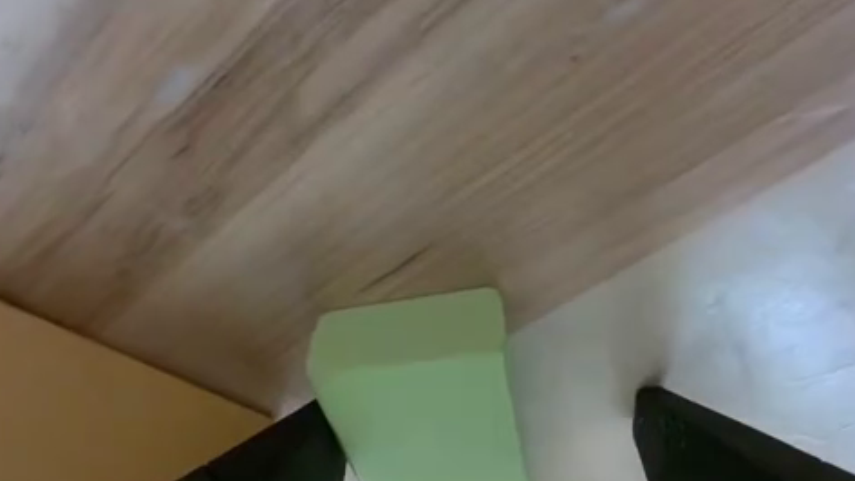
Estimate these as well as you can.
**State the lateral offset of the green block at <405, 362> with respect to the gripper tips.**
1.4 centimetres to the left

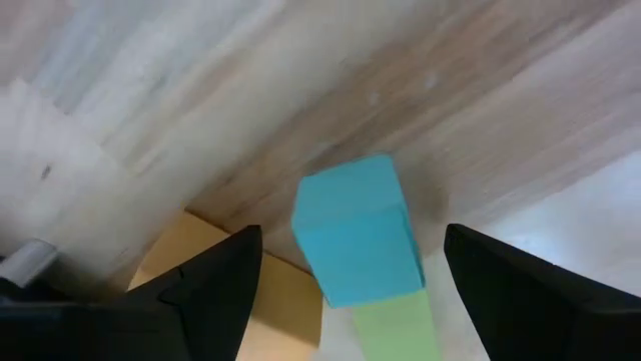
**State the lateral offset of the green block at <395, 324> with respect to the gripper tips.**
2.1 centimetres to the right

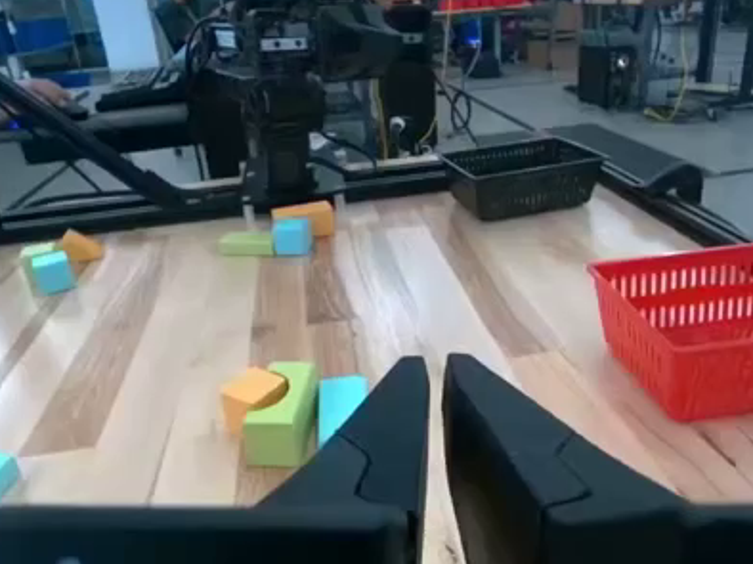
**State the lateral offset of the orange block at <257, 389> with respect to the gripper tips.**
7.5 centimetres to the left

